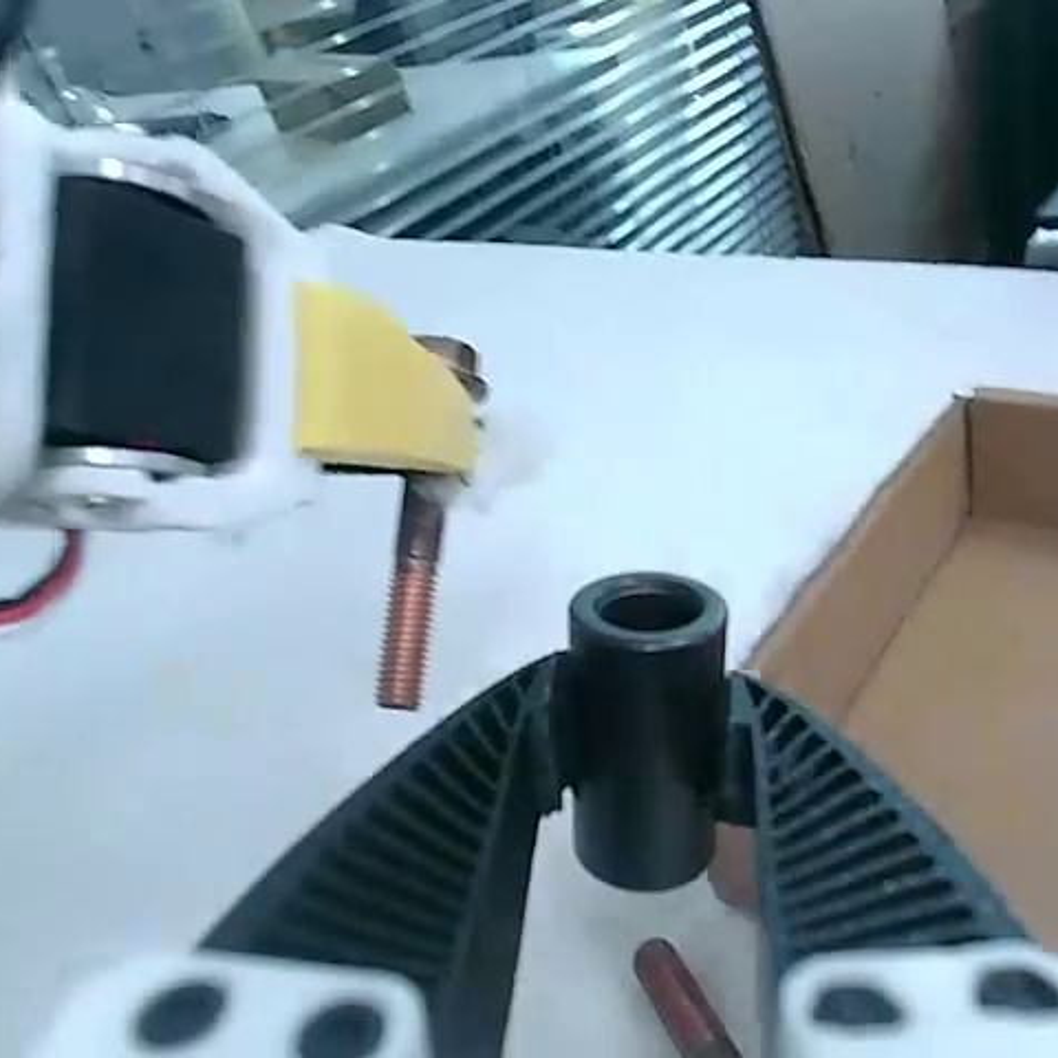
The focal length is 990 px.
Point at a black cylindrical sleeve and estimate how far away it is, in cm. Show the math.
Pixel: (644, 785)
Edges: (648, 574), (648, 889)
Size in the image = 889 - 574 = 315 px
True size: about 4.0 cm
Depth = focal length * true size / size in the image = 990 * 4.0 / 315 = 12.6 cm
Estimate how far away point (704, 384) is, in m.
0.40
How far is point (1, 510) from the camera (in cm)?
11.3
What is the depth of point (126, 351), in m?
0.12
